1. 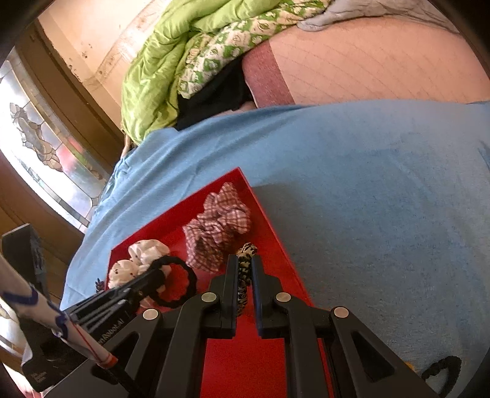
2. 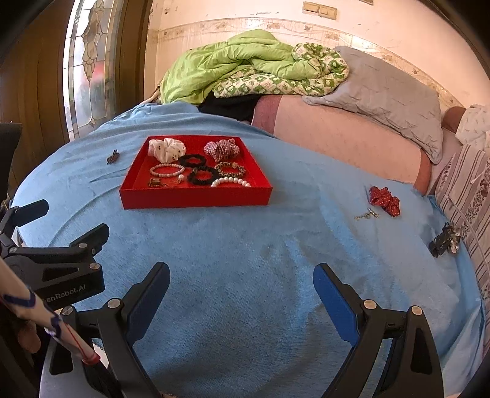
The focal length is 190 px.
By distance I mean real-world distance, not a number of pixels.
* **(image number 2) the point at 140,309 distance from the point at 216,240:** 0.170 m
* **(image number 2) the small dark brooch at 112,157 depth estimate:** 0.350 m
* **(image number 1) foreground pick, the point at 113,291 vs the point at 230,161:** the point at 113,291
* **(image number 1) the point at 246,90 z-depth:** 0.421 m
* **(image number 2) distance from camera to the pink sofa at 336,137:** 0.581 m
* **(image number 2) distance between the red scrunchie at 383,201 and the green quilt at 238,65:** 0.771 m
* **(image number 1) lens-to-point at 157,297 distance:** 0.168 m
